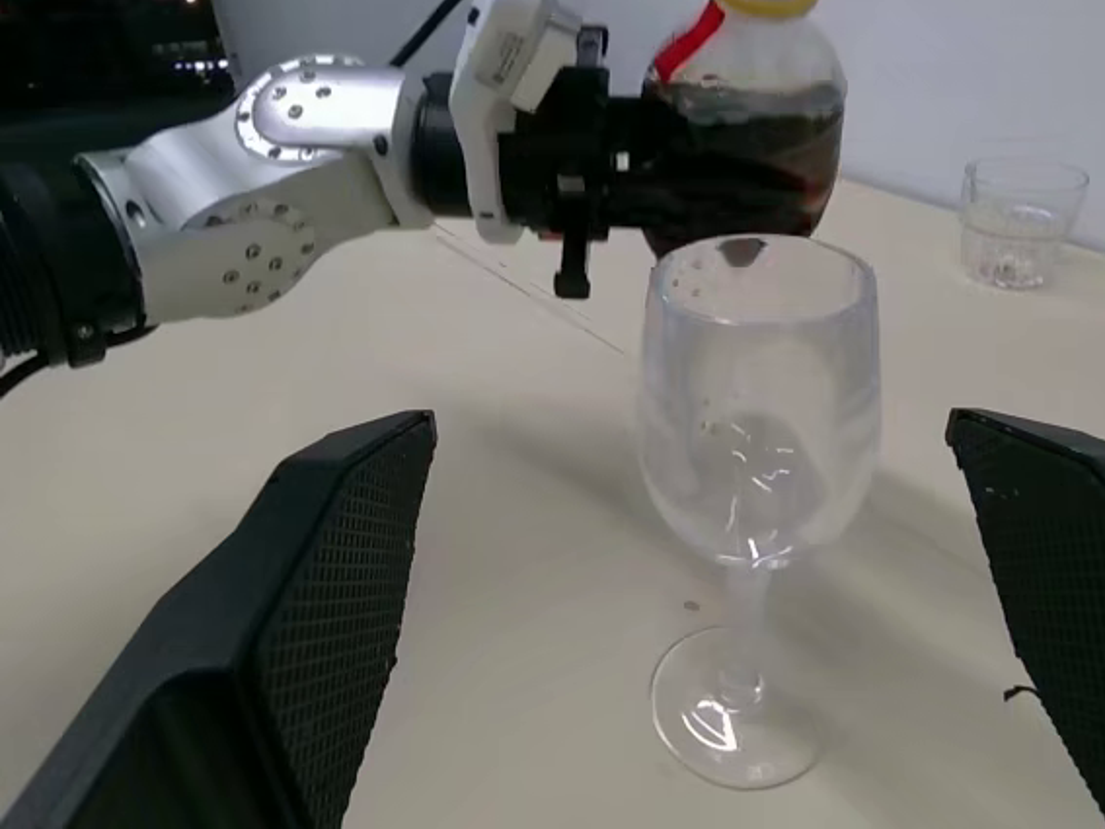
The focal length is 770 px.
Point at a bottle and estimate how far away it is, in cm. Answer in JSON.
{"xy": [751, 77], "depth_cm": 23.2}
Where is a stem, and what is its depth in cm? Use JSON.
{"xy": [743, 658], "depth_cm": 28.0}
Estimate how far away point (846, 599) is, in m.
0.302
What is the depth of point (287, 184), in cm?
26.2
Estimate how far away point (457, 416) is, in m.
0.418
